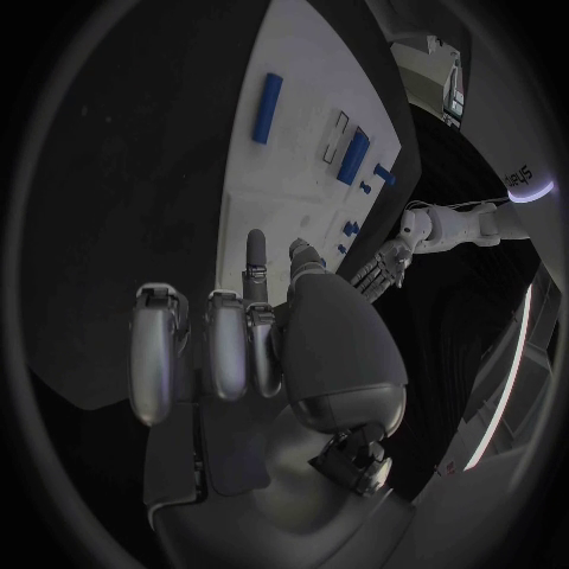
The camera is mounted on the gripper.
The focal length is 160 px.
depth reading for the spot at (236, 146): 122 mm
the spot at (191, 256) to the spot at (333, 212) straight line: 243 mm
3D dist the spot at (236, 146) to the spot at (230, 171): 20 mm
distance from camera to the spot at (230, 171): 134 mm
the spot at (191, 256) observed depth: 168 mm
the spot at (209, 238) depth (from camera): 169 mm
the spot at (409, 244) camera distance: 336 mm
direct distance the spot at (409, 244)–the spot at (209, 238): 457 mm
